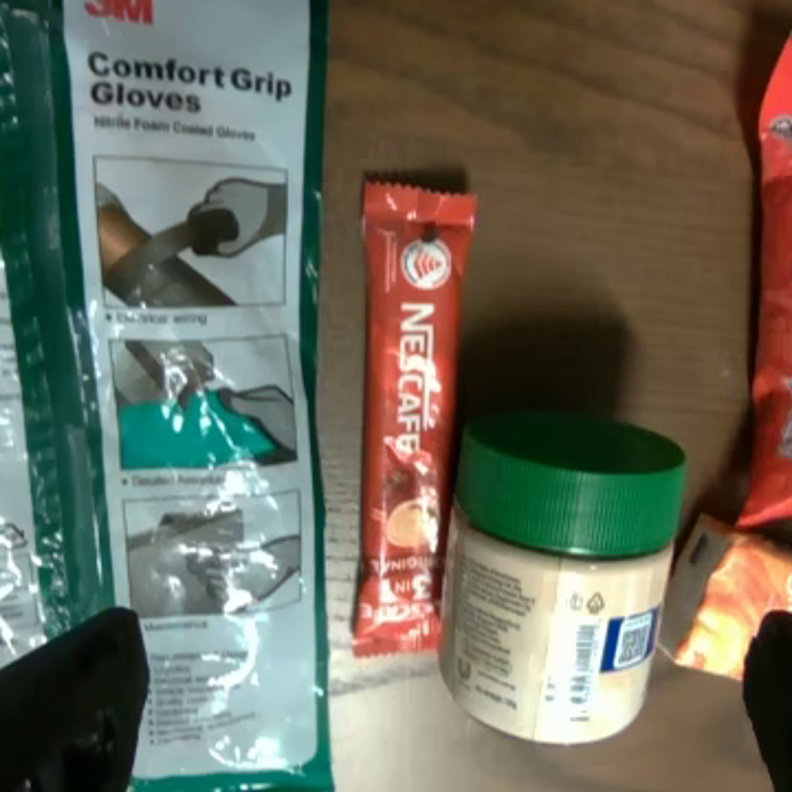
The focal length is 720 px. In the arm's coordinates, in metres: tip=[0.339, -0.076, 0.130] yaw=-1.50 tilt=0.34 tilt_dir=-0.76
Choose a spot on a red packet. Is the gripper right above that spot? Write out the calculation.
Red packet: pixel (419, 223)
Where the gripper would land: (327, 404)
Error right in the image ≈ 0.027 m
Error up in the image ≈ 0.055 m
Image right, in the arm's axes = (cos(yaw), sin(yaw)) = (cos(-1.50), sin(-1.50)) = (0.071, -0.997)
Image up, in the arm's axes = (-sin(yaw), cos(yaw)) = (0.997, 0.071)
Move = error right * image right + error up * image up = 0.027 * (0.071, -0.997) + 0.055 * (0.997, 0.071) = (0.057, -0.023) m
New position = tip + move = (0.339, -0.076) + (0.057, -0.023) = (0.396, -0.099) m
Length of the move = sqrt(0.057^2 + (-0.023)^2) = 0.061 m
Lined up (within 0.02 m)? 0.061 >= 0.02, so no
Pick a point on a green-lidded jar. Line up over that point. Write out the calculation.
Green-lidded jar: pixel (570, 485)
Where the gripper would land: (327, 404)
Error right in the image ≈ 0.055 m
Error up in the image ≈ -0.009 m
Image right, in the arm's axes = (cos(yaw), sin(yaw)) = (cos(-1.50), sin(-1.50)) = (0.071, -0.997)
Image up, in the arm's axes = (-sin(yaw), cos(yaw)) = (0.997, 0.071)
Move = error right * image right + error up * image up = 0.055 * (0.071, -0.997) + (-0.009) * (0.997, 0.071) = (-0.005, -0.055) m
New position = tip + move = (0.339, -0.076) + (-0.005, -0.055) = (0.334, -0.131) m
Length of the move = sqrt((-0.005)^2 + (-0.055)^2) = 0.055 m
Already lined up (within 0.02 m)? 0.055 >= 0.02, so no
